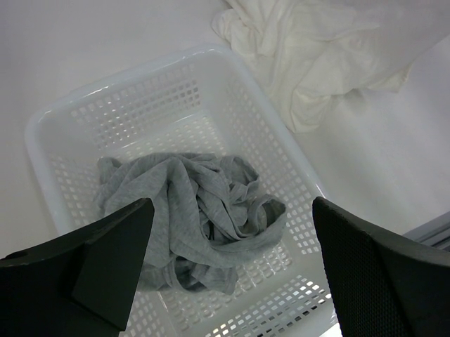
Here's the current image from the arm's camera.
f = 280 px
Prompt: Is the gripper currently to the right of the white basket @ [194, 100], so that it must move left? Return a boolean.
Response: true

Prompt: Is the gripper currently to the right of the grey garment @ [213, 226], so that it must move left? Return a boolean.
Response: true

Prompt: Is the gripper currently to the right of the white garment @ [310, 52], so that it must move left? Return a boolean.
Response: false

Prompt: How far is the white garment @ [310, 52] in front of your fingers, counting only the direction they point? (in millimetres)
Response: 343 millimetres

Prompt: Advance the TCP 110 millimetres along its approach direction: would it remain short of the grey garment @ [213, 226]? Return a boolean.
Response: false

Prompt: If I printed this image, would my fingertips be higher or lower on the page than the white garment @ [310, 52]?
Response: lower

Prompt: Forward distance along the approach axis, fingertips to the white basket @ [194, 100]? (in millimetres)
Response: 255 millimetres

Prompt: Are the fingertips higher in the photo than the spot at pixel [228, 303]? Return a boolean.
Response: true

